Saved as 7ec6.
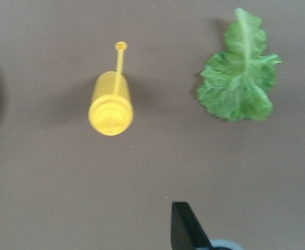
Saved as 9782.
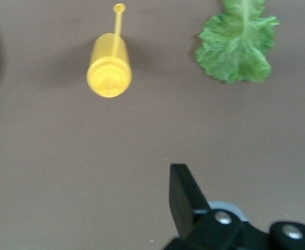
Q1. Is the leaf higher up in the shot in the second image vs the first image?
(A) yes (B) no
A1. (A) yes

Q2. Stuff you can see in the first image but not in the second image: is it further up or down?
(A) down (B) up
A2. (B) up

